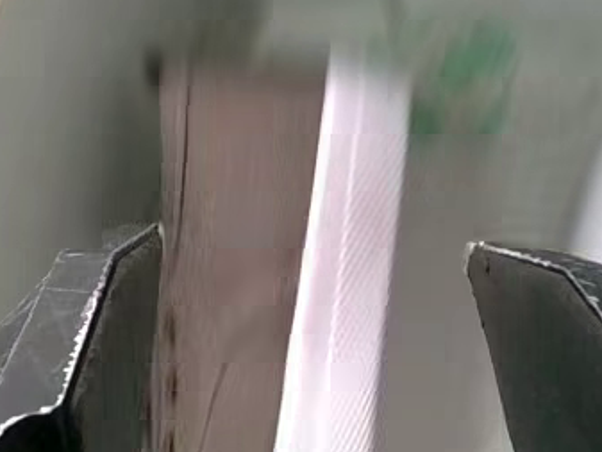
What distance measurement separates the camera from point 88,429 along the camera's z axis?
0.063 m

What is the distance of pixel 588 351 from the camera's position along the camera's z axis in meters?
0.074

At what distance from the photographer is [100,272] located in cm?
7.5

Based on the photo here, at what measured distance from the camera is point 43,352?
64 mm

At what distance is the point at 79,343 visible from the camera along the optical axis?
0.065m

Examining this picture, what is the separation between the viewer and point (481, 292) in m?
0.103

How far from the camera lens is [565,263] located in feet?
0.273

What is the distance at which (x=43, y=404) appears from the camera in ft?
0.194

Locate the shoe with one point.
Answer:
(231, 256)
